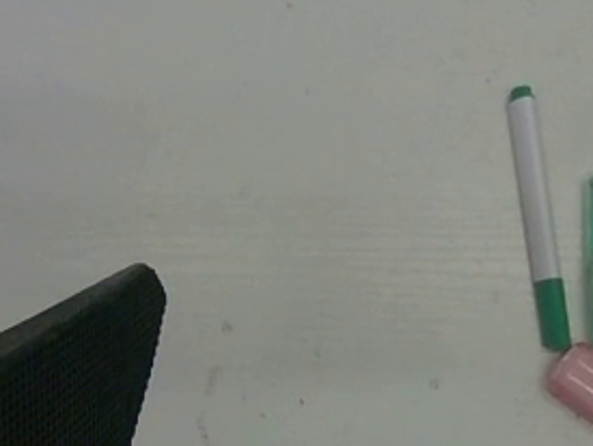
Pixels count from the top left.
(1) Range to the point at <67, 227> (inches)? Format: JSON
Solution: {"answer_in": 15.2}
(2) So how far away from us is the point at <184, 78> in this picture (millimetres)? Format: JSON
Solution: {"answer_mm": 398}
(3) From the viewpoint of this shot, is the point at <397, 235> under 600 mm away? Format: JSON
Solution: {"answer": true}
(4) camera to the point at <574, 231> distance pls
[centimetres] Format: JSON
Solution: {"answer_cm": 37.2}
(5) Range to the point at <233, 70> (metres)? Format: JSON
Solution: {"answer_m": 0.398}
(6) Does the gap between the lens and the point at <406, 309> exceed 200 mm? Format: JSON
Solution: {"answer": true}
